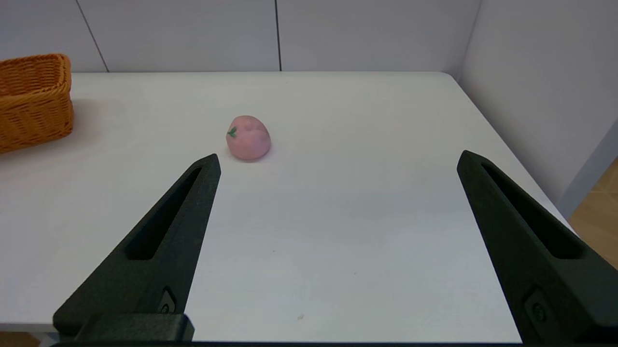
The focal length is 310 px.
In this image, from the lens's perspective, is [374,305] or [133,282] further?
[374,305]

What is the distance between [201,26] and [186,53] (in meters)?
0.071

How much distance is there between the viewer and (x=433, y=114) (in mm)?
522

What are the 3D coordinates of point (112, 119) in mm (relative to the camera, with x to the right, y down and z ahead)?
(-339, -97, 533)

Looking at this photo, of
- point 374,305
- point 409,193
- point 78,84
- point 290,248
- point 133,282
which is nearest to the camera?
point 133,282

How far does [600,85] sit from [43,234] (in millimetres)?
623

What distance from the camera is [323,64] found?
2.206ft

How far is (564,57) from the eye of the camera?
38.4 centimetres

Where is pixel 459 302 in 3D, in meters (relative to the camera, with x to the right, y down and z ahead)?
(0.127, 0.108, 0.263)

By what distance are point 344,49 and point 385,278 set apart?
0.512 metres

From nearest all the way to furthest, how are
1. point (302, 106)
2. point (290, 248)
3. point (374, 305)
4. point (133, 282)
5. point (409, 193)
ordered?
point (133, 282) < point (374, 305) < point (290, 248) < point (409, 193) < point (302, 106)

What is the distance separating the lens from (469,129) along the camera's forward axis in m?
0.482

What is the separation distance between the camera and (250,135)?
41.1cm

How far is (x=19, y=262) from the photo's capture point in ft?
1.001

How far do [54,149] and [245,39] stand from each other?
0.392 m

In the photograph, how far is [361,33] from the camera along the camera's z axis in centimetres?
62.7

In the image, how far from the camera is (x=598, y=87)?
33.8 cm

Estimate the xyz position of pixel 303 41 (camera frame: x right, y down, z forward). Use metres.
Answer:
(-0.013, -0.278, 0.643)

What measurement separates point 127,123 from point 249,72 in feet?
0.911

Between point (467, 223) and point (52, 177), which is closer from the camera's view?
point (467, 223)

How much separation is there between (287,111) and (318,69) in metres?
0.196

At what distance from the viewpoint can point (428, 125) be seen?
494 millimetres

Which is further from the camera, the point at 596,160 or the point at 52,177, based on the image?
the point at 52,177
